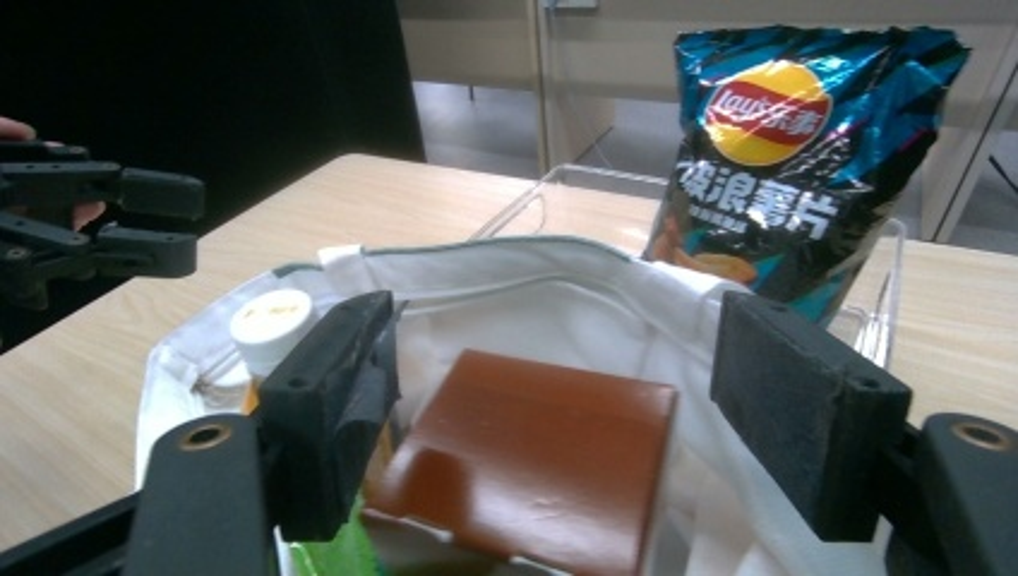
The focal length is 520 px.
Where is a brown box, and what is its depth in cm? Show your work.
Position in the image: (541, 464)
Edge pixels: (408, 437), (655, 487)
Apparent size = √((655 − 408)² + (487 − 437)²) = 252 px
Real size ≈ 4.8 cm
Depth = focal length × real size / apparent size = 520 × 4.8 / 252 = 9.9 cm
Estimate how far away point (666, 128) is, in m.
2.186
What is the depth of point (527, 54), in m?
1.658
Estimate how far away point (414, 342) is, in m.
0.334
